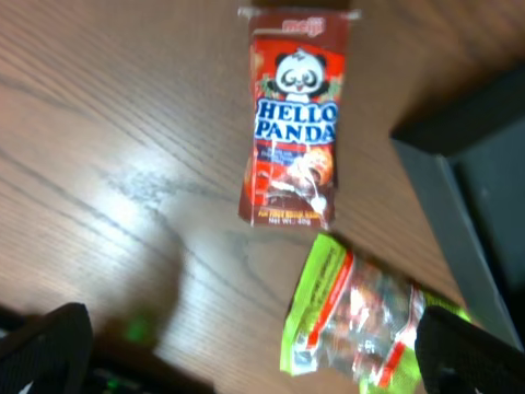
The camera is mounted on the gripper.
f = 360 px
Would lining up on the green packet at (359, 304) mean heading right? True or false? True.
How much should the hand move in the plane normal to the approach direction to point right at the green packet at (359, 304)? You'd move 9.3 centimeters to the right and 14.2 centimeters down.
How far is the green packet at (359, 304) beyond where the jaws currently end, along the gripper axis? The green packet at (359, 304): 16.0 centimeters.
